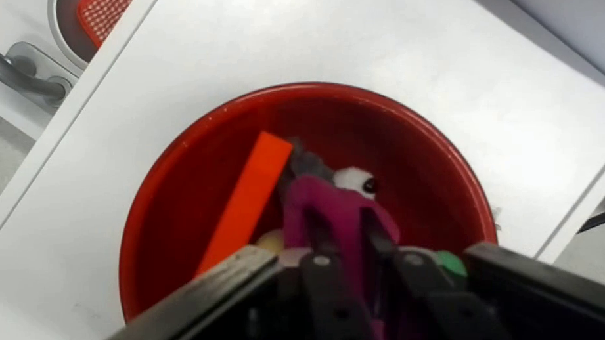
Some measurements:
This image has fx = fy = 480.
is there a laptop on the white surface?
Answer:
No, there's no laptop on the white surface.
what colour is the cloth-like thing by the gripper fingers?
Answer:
magenta / dark pink
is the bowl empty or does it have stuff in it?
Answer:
It has several items in it.
What's the z-distance of the surface at (398, 155) from the camera? (Unit: inches)
Answer:
8.9 inches
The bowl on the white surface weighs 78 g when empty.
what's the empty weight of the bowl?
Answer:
The bowl weighs 78 g when empty.
